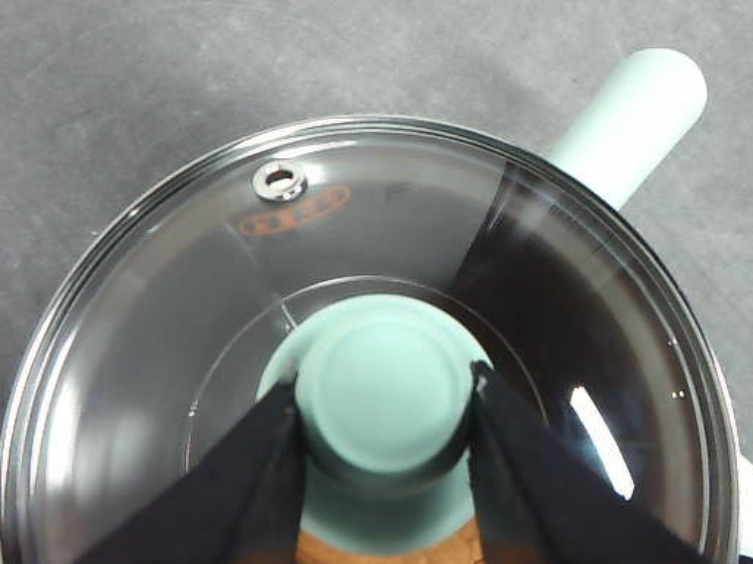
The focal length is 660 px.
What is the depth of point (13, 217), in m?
0.317
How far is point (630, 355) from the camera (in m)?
0.162
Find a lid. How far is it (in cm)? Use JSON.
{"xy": [305, 217], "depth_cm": 17.2}
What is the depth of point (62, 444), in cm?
14.5
